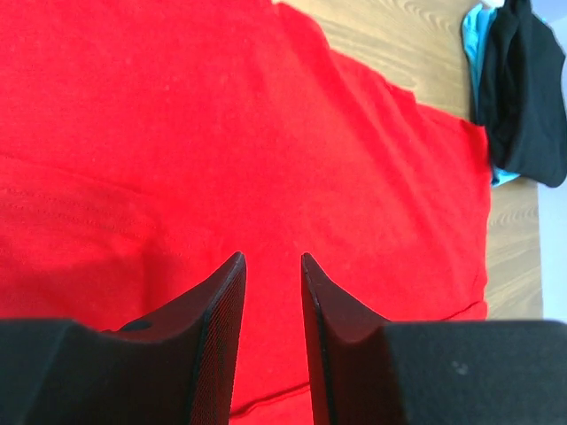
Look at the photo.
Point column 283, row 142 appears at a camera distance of 0.244 meters.
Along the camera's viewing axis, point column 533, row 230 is 0.564 meters out.
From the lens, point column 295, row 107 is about 0.251 meters away.
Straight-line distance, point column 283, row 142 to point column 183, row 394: 0.200 meters.
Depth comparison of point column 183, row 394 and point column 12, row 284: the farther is point column 12, row 284.
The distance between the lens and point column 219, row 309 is 0.093 meters.
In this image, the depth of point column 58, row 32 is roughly 0.162 meters.
